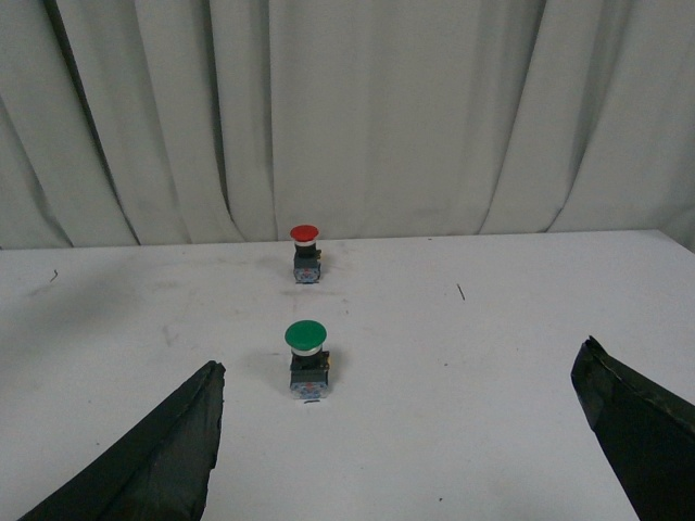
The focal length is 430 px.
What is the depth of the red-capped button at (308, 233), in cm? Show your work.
Actual size ≈ 3.8 cm
Edges: (290, 233), (318, 233)
Apparent size = 318 − 290 = 28 px
Distance = focal length × actual size ÷ apparent size = 430 × 3.8 ÷ 28 = 58.4 cm
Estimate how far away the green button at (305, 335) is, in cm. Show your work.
Actual size ≈ 3.8 cm
Edges: (285, 335), (326, 335)
Apparent size = 326 − 285 = 41 px
Distance = focal length × actual size ÷ apparent size = 430 × 3.8 ÷ 41 = 39.9 cm
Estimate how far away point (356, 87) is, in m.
0.567
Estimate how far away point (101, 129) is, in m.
0.583
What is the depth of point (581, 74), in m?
0.576
